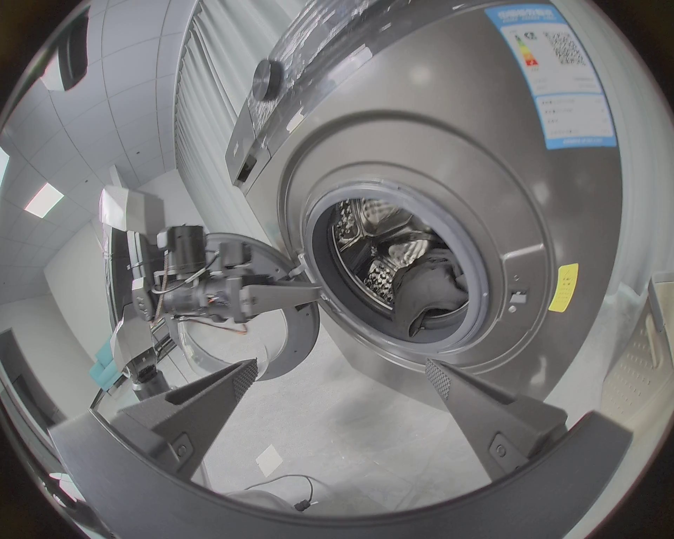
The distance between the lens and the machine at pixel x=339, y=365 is 735 mm.
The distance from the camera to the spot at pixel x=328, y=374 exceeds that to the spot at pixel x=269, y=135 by 493 mm.
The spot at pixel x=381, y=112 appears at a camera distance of 128 mm.
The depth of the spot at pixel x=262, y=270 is 380 mm.
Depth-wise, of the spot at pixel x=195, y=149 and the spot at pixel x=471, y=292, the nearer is the spot at pixel x=471, y=292.
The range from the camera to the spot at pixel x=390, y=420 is 448 mm.
